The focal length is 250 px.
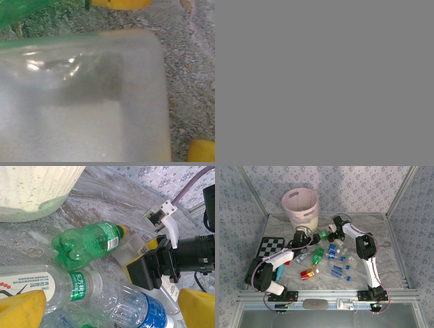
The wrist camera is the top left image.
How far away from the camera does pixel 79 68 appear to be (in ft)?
0.197

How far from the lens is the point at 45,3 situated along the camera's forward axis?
0.211 feet

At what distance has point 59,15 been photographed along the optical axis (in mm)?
93

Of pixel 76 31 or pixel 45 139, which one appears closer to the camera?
pixel 45 139

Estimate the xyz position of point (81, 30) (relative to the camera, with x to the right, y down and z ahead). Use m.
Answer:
(-0.010, -0.019, 0.094)

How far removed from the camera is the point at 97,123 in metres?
0.061

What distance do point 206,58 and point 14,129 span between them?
0.231 ft

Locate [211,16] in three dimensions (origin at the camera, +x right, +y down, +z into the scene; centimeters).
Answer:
(3.7, -2.3, 8.9)

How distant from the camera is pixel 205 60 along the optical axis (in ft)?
0.303

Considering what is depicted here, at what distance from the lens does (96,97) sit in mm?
61

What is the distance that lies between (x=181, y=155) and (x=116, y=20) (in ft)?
0.190

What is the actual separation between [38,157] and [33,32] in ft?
0.182

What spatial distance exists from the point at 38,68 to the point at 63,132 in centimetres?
1.6

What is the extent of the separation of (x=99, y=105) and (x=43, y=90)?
0.014 metres

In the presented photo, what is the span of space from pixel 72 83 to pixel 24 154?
0.064ft

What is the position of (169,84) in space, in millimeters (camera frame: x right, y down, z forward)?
(23, 1, 95)

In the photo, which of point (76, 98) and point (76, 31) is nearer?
point (76, 98)

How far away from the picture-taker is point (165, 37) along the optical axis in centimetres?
9.2

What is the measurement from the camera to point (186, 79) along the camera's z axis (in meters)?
0.094

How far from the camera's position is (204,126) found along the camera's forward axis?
9.8cm
